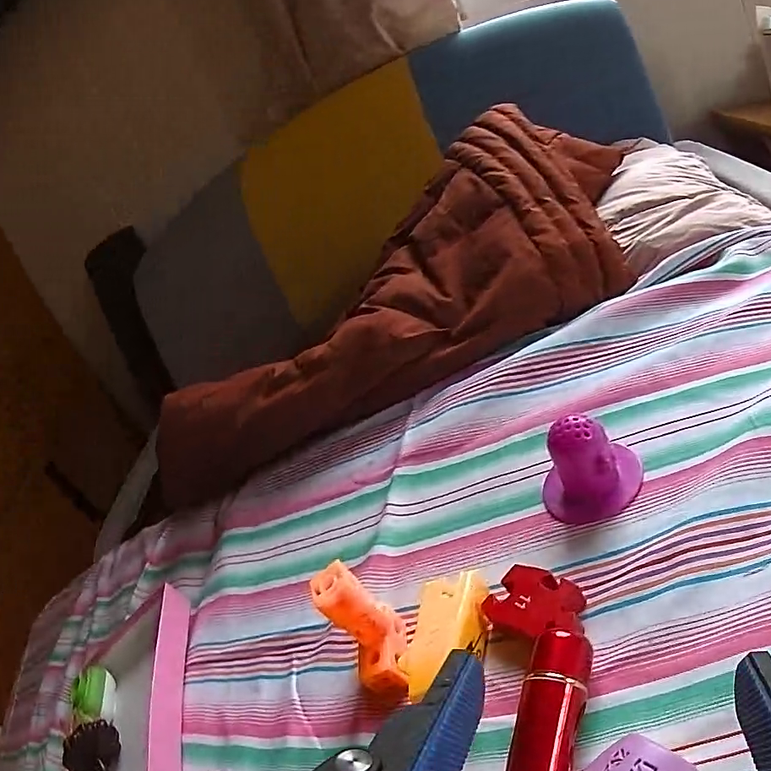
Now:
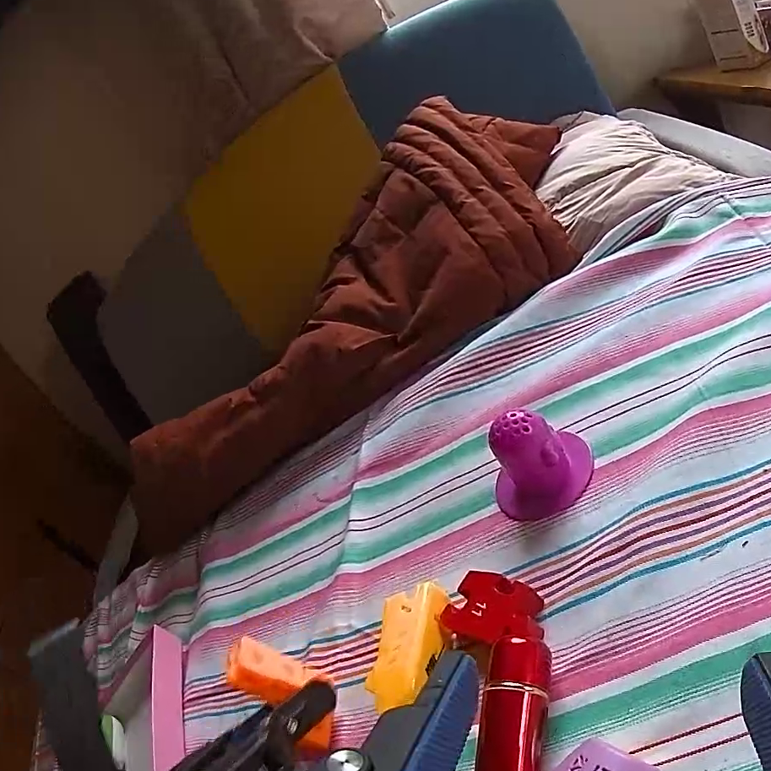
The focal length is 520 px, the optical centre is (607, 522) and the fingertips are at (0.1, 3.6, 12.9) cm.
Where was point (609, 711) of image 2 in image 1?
[647, 710]
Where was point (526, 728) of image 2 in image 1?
[565, 719]
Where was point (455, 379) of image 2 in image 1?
[507, 380]
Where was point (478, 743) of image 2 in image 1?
[514, 733]
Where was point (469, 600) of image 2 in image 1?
[512, 593]
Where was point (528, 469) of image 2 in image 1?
[580, 474]
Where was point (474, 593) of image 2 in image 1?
[518, 586]
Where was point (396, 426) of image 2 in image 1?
[443, 418]
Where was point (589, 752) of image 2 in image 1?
[631, 746]
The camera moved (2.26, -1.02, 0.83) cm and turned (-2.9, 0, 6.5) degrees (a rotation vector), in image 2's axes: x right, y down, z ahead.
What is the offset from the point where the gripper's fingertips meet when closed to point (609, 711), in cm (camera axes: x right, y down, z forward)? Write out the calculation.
Match in image 1: (647, 710)
Lens distortion: small
With the camera's turn undone = (647, 710) rotated by (2.9, 0, -6.5) degrees = (666, 675)
Disparity in x = 666 − 609 = 57 px
Pixels from centre = 666 − 607 = 59 px
Depth = (focal length × move right − pixels from centre × move ahead) / disparity = (520 × 2.26 − 59 × 0.83) / 57 = (1175.2 − 48.97) / 57 = 1126.23 / 57 = 19.8 cm
Right of the camera ≈ 0.1 cm
Down from the camera ≈ 7.6 cm
From the fingertips = (right, down, depth) − fingertips = (0.1, 7.6, 19.8) − (0.1, 3.6, 12.9) = (0.0, 4.0, 6.9) cm
Between the fingers? no
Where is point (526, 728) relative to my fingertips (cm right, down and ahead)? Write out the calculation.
Match in image 1: (565, 719)
Lens distortion: too large to triangulate
Depth ≈ 17.9 cm
Right of the camera ≈ -3.0 cm
Down from the camera ≈ 7.6 cm
From the fingertips = (right, down, depth) − fingertips = (-3.0, 7.6, 17.9) − (0.1, 3.6, 12.9) = (-3.1, 4.0, 5.0) cm
Between the fingers? no
